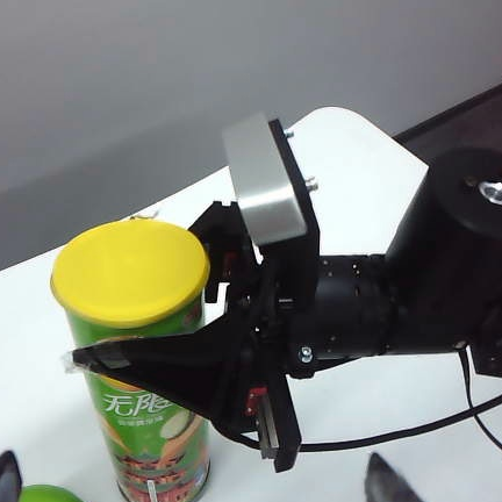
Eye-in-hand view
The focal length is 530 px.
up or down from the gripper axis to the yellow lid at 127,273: down
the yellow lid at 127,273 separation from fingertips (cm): 15.4
